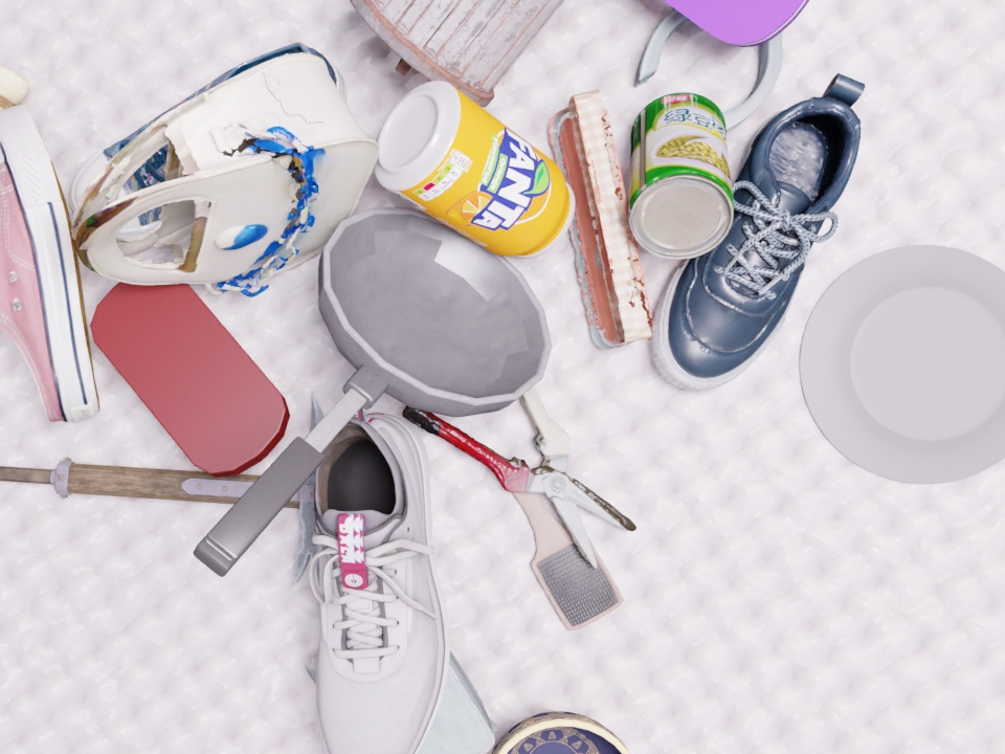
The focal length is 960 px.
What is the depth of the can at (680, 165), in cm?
67.2
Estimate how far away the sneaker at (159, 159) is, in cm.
72.7
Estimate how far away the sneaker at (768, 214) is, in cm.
68.6
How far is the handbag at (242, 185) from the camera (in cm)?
64.8
